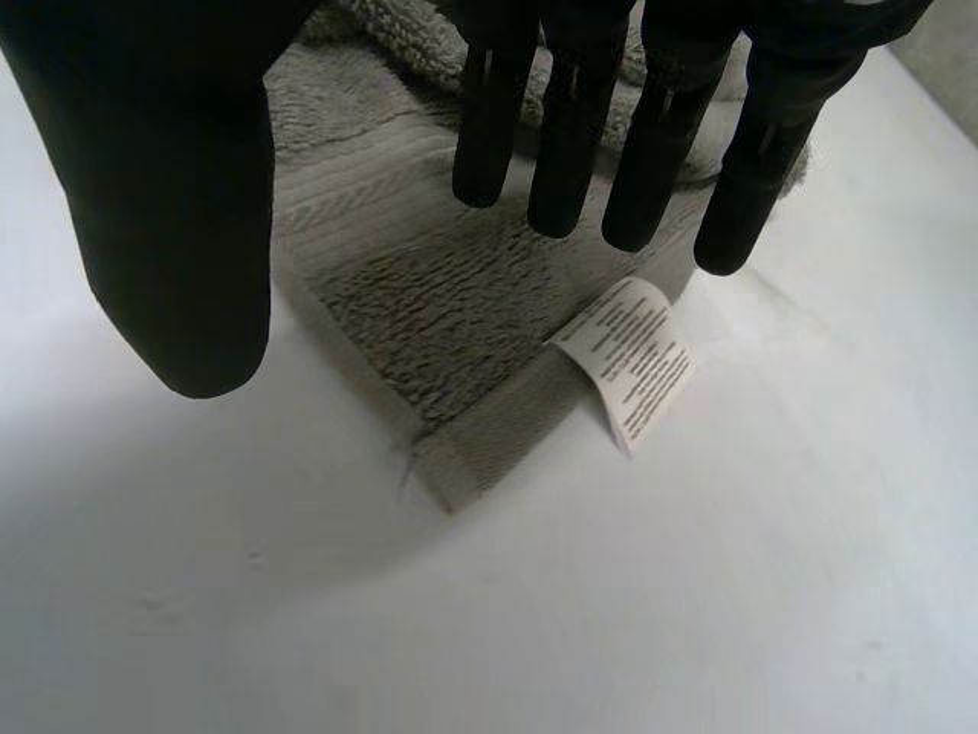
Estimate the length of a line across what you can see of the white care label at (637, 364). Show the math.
True size ≈ 4.1 cm
Opposite edges: (595, 302), (667, 407)
Size in pixels = sqrt((667 - 595)^2 + (407 - 302)^2) = 127 px
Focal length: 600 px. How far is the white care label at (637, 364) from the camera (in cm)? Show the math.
Depth = focal length * true size / size in pixels = 600 * 4.1 / 127 = 19.4 cm
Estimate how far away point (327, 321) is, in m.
0.143
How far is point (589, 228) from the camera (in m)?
0.195
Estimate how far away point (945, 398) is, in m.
0.272
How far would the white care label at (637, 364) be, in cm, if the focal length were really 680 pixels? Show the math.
Depth = focal length * true size / size in pixels = 680 * 4.1 / 127 = 22.0 cm
